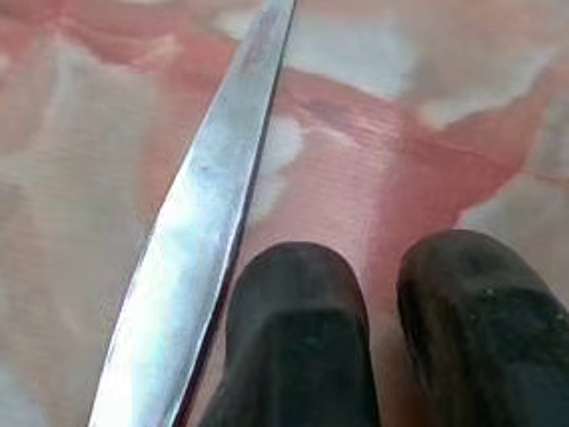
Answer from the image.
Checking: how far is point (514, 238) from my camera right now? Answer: 12.1 cm
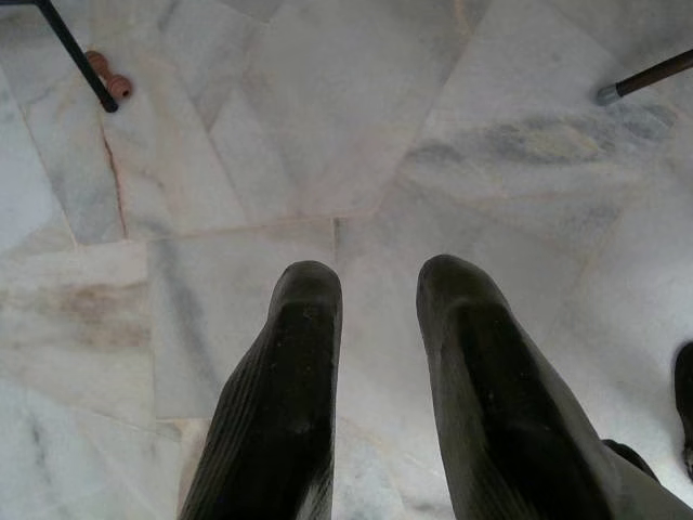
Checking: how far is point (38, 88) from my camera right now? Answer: 84.5 cm
